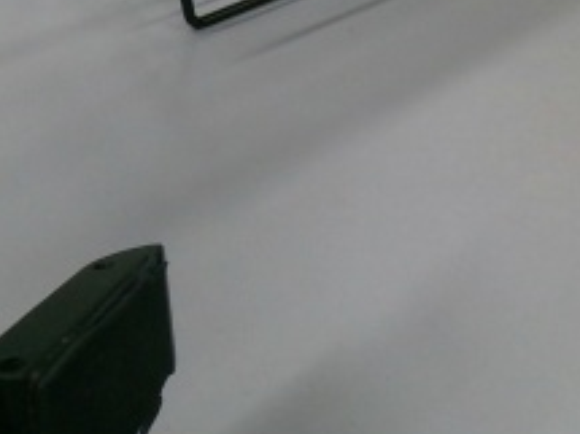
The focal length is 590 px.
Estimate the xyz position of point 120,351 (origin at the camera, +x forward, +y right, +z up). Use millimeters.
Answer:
(80, -22, -18)

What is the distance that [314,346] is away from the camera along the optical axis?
0.495ft

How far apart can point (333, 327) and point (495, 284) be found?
0.158 ft

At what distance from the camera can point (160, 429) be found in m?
0.139

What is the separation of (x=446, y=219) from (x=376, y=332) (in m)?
0.045

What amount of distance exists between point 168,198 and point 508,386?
4.36 inches

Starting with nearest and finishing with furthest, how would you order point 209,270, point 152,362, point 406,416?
point 152,362
point 406,416
point 209,270

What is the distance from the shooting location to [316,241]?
171mm

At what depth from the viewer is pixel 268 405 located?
0.142 meters

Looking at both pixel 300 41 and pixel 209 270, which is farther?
pixel 300 41

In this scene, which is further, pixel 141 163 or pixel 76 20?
pixel 76 20

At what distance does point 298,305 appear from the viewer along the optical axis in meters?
0.158

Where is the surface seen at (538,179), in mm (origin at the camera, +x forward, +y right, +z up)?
(184, 81, 12)

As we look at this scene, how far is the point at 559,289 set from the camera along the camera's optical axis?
0.521 ft

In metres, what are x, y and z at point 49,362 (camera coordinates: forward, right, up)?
(0.067, -0.026, -0.016)

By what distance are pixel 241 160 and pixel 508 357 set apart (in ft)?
0.330

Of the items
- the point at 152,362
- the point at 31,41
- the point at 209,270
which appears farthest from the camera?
the point at 31,41

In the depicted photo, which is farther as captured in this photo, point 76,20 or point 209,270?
point 76,20

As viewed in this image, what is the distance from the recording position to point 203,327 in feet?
0.508

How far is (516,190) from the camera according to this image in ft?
0.596

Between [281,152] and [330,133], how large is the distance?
1.8cm

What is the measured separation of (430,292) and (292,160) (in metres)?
0.063

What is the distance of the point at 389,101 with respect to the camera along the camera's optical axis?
0.207m
